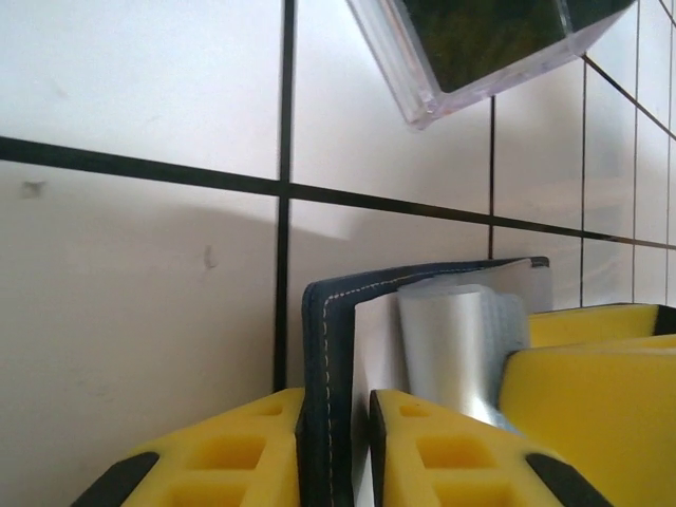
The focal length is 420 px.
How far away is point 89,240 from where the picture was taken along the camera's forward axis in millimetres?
77

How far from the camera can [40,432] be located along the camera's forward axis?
0.07 metres

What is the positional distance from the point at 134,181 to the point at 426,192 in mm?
92

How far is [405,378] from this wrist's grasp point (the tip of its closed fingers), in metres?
0.03

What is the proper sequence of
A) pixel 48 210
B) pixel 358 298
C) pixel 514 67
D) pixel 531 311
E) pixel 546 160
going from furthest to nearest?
pixel 546 160, pixel 531 311, pixel 514 67, pixel 358 298, pixel 48 210

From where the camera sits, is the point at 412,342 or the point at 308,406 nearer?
the point at 308,406

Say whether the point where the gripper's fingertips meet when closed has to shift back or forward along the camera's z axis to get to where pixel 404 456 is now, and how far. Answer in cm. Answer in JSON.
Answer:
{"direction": "back", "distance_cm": 3.0}

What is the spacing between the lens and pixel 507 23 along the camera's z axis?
0.369ft

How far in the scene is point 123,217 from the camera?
0.264ft

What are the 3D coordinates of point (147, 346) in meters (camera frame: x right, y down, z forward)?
(-0.038, 0.018, 0.084)

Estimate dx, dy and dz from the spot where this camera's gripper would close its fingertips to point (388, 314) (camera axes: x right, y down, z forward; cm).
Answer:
(1.2, -1.9, 1.3)

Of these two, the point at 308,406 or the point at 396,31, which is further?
the point at 396,31

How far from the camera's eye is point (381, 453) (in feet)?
0.24

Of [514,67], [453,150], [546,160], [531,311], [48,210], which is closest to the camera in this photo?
[48,210]

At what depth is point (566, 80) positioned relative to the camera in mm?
218

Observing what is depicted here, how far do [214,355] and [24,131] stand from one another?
55 millimetres

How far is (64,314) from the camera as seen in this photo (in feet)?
0.24

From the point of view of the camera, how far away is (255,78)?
0.10 meters

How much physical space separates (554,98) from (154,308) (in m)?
0.21

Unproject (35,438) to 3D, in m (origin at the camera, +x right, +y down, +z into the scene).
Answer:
(-0.052, 0.032, 0.072)

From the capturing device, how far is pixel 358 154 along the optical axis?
12.1cm

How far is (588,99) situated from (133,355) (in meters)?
0.27

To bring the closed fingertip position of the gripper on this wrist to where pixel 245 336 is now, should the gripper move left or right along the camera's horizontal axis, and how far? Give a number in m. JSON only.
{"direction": "left", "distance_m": 0.023}

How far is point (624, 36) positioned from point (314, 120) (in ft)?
0.95

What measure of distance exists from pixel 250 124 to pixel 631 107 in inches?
12.15

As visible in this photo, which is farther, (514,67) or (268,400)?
(514,67)

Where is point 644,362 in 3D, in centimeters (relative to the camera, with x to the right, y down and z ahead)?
(5.3, 1.8, 7.1)
